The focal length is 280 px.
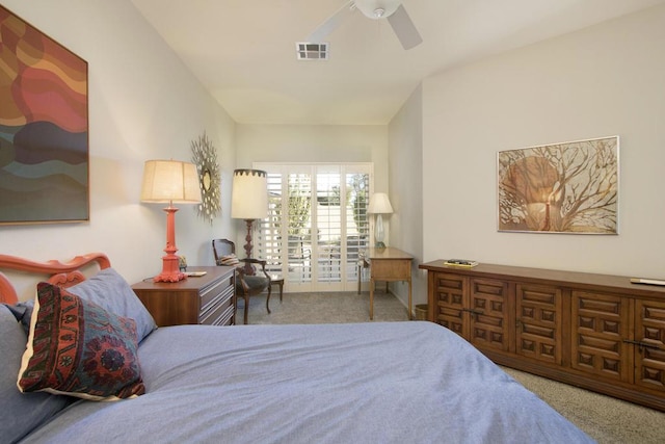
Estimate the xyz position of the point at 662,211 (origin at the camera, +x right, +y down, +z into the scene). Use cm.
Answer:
(240, -8, 202)

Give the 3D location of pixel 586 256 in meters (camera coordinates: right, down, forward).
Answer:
(2.12, 0.29, 2.32)

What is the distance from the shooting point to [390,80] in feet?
10.6

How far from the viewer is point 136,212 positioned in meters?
2.06

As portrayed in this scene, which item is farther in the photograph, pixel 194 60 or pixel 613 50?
pixel 194 60

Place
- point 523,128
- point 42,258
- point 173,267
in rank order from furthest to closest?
point 523,128 > point 173,267 > point 42,258

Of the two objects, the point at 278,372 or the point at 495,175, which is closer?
the point at 278,372

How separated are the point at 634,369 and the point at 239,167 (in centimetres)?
493

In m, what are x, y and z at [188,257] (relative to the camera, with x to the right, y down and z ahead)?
(-1.51, 0.37, 2.92)

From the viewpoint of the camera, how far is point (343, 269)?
15.3 feet

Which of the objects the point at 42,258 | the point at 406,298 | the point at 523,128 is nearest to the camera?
the point at 42,258

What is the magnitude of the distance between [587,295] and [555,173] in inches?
42.3

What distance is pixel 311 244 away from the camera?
15.2 ft

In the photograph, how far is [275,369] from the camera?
3.69 ft

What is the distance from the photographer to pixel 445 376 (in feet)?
3.43

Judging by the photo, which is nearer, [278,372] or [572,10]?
[278,372]

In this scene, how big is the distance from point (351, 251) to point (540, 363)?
9.47ft

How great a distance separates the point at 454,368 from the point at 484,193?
7.21 ft

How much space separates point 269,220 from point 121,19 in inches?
120

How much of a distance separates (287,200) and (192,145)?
185 centimetres

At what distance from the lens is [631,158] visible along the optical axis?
2129mm

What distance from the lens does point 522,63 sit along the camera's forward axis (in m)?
2.59

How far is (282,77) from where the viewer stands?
3.11 meters
